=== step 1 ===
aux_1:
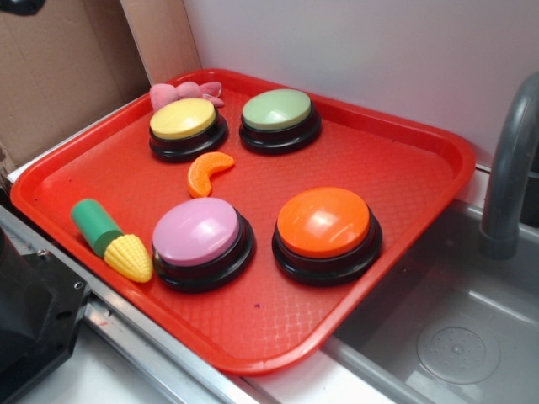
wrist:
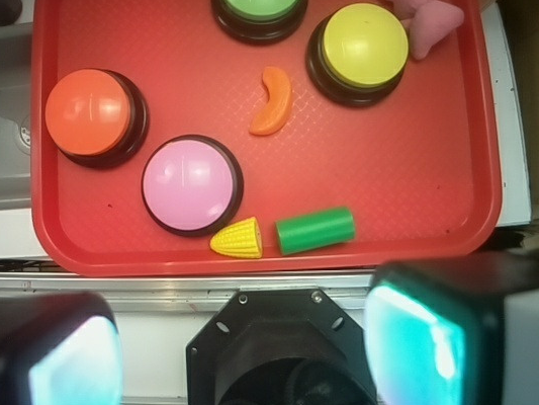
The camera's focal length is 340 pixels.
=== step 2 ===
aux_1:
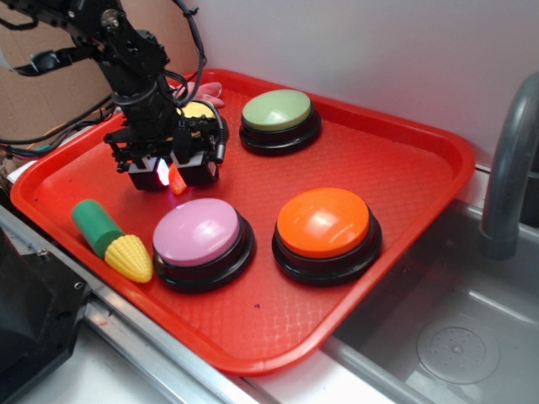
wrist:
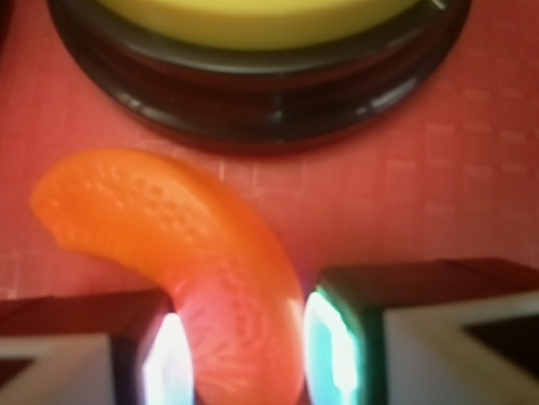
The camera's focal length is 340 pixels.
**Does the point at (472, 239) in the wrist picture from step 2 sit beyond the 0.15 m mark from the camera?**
nope

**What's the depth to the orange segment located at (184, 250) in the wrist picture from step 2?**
0.06 m

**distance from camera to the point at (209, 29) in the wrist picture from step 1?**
0.29 m

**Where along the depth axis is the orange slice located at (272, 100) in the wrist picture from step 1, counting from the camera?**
0.29 m

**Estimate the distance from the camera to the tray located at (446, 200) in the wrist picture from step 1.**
0.31 m

